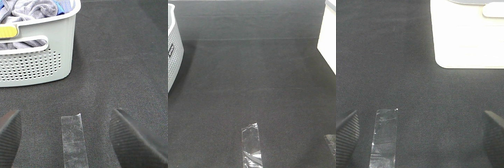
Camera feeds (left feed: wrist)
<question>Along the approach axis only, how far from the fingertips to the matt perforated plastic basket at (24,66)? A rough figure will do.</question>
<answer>around 0.26 metres</answer>
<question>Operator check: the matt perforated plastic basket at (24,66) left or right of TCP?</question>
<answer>left</answer>
